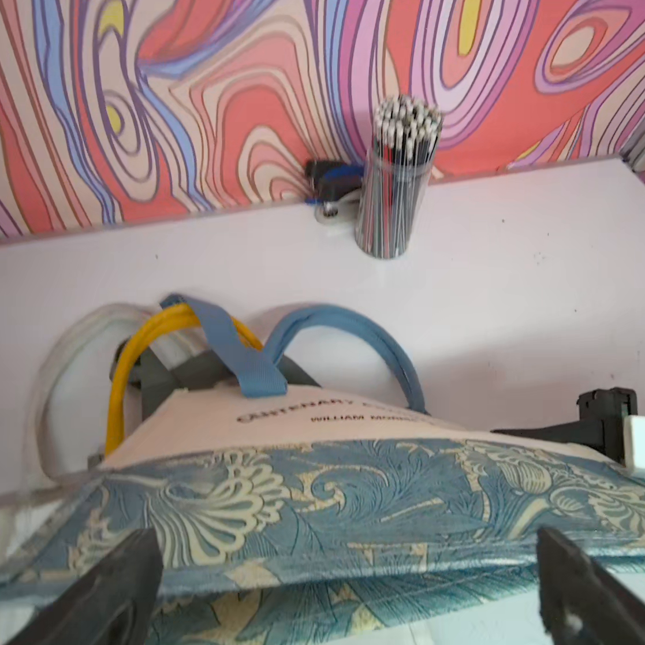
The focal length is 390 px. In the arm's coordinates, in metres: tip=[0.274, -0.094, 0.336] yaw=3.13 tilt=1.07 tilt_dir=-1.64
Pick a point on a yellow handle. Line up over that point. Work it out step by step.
Yellow handle: at (175, 318)
Going straight down, the gripper lands at: (303, 598)
Offset right in the image ~ -0.160 m
Offset up in the image ~ 0.248 m
Image right, in the arm's axes = (cos(yaw), sin(yaw)) = (cos(3.13), sin(3.13)) = (-1.000, 0.012)
Image up, in the arm's axes = (-sin(yaw), cos(yaw)) = (-0.012, -1.000)
Move = offset right * image right + offset up * image up = -0.160 * (-1.000, 0.012) + 0.248 * (-0.012, -1.000) = (0.157, -0.250) m
New position = tip + move = (0.274, -0.094) + (0.157, -0.250) = (0.431, -0.344) m
Distance to move = sqrt(0.157**2 + (-0.250)**2) = 0.295 m
Lined up already (within 0.02 m)? 0.295 >= 0.02, so no
